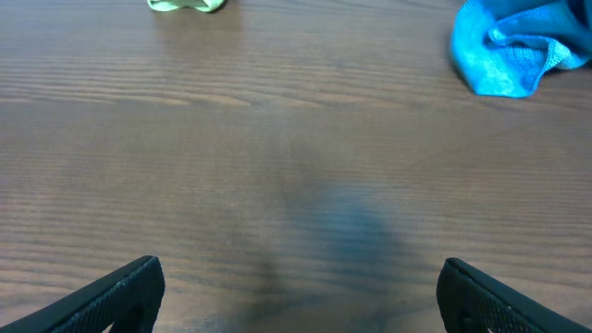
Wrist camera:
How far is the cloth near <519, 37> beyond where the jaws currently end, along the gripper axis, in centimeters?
27.3 cm.
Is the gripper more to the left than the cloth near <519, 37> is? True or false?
True.
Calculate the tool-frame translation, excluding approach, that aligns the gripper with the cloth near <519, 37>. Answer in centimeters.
Right 23.4 cm and up 5.7 cm.
